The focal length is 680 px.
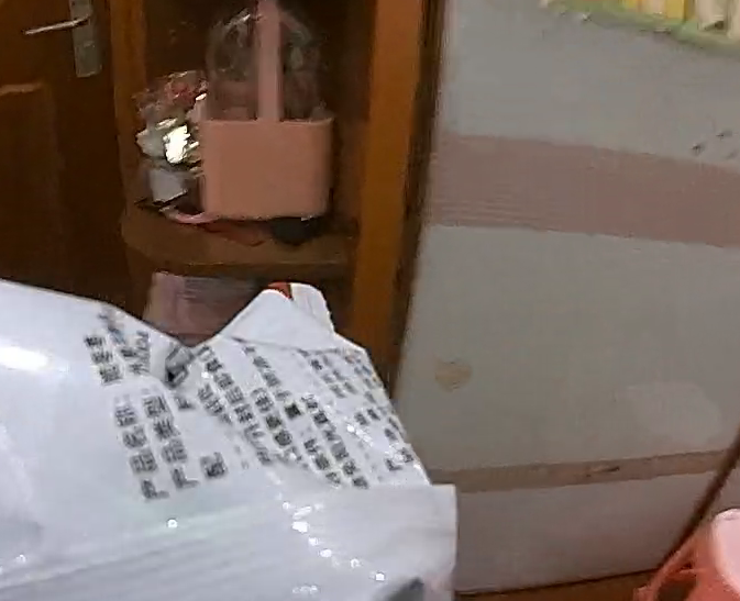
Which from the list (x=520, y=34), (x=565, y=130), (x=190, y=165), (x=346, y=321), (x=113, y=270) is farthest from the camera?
(x=113, y=270)

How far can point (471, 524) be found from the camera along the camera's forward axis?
44.70 inches

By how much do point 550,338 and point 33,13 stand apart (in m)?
1.112

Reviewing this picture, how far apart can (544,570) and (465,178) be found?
871 mm

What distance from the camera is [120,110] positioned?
4.101 feet

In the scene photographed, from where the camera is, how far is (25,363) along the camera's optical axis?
2.75 inches

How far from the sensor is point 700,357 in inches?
40.29

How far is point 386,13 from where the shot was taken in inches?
25.43

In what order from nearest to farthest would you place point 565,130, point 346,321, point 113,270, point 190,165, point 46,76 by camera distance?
point 565,130 → point 346,321 → point 190,165 → point 46,76 → point 113,270

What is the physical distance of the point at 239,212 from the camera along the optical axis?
92.2 centimetres

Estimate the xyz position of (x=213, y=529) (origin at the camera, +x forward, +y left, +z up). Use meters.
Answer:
(0.067, 0.016, -0.024)

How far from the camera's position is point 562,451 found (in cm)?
107.7

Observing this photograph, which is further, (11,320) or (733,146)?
(733,146)

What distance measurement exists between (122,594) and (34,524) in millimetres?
12

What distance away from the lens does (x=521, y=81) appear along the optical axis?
28.87 inches

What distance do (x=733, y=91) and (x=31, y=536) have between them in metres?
0.951

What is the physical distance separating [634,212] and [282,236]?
483mm

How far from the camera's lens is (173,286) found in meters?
1.191

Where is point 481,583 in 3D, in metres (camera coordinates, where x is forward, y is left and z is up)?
(1.251, -0.242, -0.552)

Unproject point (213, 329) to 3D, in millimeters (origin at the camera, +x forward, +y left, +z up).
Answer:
(1113, 262, -48)

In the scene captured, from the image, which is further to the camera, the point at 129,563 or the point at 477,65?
the point at 477,65

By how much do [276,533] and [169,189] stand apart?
1000 mm

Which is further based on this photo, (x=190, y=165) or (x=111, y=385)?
(x=190, y=165)
